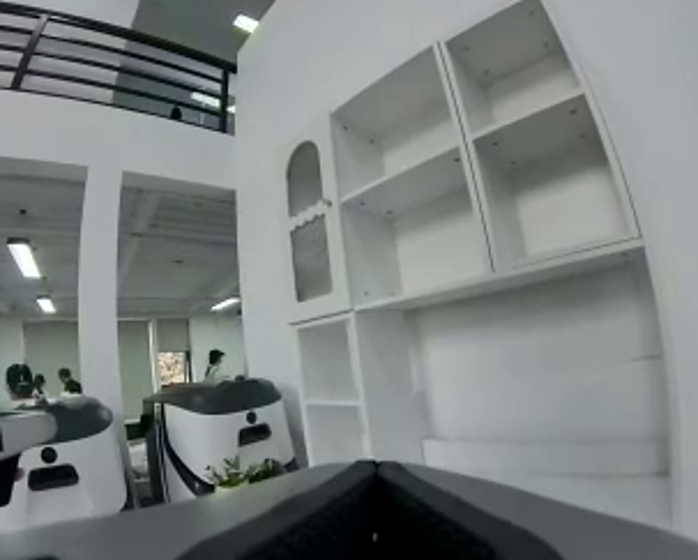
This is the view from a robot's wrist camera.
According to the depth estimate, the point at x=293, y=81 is 1860 mm from the camera.
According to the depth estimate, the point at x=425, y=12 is 1156 mm from the camera.
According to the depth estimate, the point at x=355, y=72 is 1444 mm from the camera.
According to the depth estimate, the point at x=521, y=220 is 857 mm from the camera.
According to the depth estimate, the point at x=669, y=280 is 605 mm from the camera.
